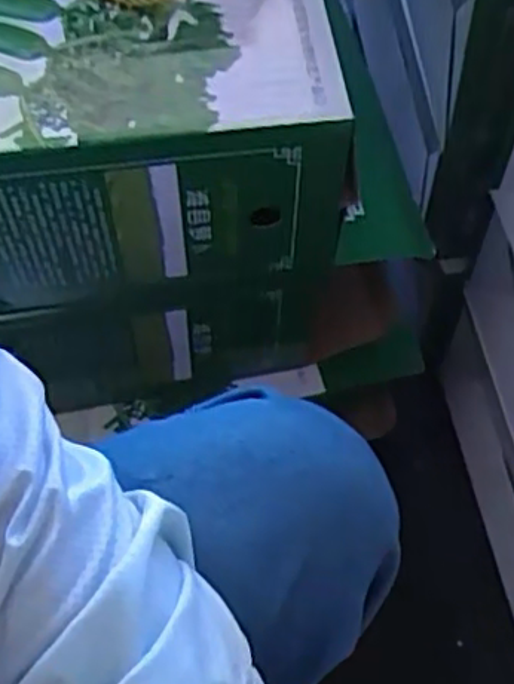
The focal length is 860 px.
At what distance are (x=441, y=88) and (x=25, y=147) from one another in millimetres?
539

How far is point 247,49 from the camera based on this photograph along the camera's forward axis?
1.651 feet

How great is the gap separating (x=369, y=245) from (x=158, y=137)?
0.227 m

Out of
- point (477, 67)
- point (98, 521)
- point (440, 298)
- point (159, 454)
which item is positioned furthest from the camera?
point (440, 298)

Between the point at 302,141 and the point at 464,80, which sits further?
the point at 464,80

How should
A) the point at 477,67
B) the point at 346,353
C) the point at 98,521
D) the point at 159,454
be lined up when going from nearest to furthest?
the point at 98,521 → the point at 159,454 → the point at 477,67 → the point at 346,353

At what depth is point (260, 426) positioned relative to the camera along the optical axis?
0.358 meters

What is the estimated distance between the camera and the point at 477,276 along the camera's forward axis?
742mm

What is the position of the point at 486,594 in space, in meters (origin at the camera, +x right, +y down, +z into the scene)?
(0.211, 0.232, 0.763)

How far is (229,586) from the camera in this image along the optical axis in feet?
1.113

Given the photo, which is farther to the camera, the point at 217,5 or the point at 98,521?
the point at 217,5

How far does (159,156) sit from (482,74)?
0.270 metres

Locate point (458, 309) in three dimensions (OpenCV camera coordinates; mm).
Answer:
(187, -27, 814)

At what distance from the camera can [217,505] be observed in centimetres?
34.1

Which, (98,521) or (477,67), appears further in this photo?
(477,67)

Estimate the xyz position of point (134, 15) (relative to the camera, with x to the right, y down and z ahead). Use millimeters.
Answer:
(-67, -174, 505)

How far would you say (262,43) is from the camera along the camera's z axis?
0.506m

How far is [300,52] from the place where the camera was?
1.648 feet

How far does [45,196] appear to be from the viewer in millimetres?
485

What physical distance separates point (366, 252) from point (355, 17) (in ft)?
1.282

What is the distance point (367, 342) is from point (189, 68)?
0.958ft

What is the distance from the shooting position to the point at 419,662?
74.4 cm

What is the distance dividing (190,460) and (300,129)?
211mm
